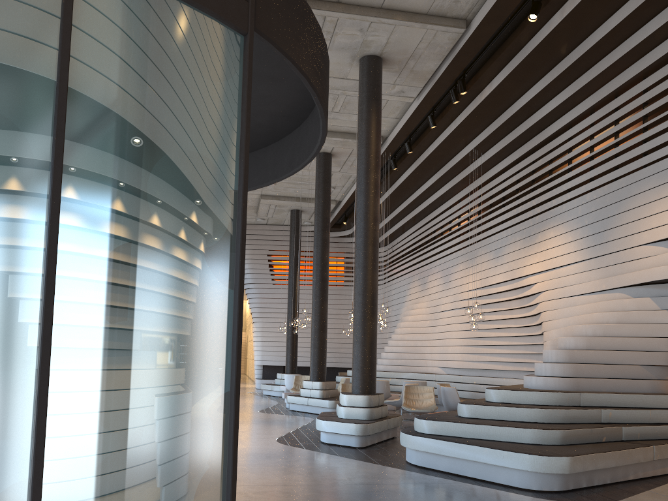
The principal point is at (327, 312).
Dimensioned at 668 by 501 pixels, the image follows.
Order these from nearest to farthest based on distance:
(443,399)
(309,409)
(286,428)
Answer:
(286,428) → (443,399) → (309,409)

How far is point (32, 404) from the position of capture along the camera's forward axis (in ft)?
5.06

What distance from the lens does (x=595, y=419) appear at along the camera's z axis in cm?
678

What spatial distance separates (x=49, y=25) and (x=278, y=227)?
2003cm

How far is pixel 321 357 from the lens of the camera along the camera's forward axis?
1301 centimetres

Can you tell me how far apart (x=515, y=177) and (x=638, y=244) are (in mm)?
4089

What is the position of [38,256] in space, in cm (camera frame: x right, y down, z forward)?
(-79, -15, 157)

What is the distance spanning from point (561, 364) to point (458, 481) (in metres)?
2.44

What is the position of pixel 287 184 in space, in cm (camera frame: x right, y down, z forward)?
(-114, -366, 1639)

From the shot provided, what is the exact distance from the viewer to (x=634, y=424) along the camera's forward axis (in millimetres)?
6888

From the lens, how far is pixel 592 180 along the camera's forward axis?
29.7 feet

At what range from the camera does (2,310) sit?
4.98 feet

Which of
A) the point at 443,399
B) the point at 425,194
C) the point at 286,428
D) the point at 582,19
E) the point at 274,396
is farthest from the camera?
the point at 274,396

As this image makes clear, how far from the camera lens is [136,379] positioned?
1709mm

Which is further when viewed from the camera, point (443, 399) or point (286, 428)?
point (443, 399)

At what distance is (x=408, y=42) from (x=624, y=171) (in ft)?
12.0

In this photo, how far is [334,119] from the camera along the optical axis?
11.8 m

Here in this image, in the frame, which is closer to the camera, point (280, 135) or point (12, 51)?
point (12, 51)

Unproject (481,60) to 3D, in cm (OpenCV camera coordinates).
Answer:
(247, -406, 926)

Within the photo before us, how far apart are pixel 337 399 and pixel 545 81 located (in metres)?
7.22

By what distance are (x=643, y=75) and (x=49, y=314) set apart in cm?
877

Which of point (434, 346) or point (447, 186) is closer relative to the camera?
point (447, 186)

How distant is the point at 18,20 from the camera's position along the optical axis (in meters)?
1.58
